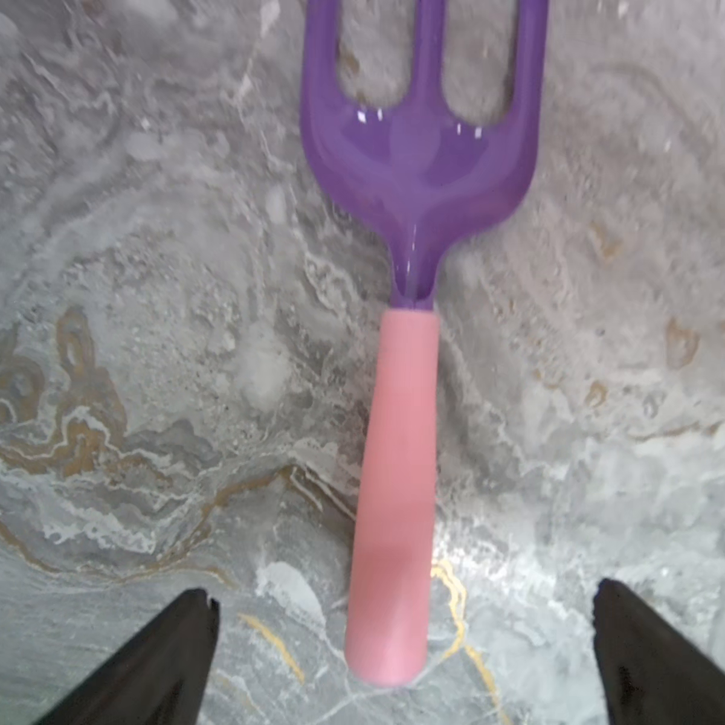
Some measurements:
The Euclidean distance from the gripper fingertips to the purple hand rake at (408, 351) is 2 in.
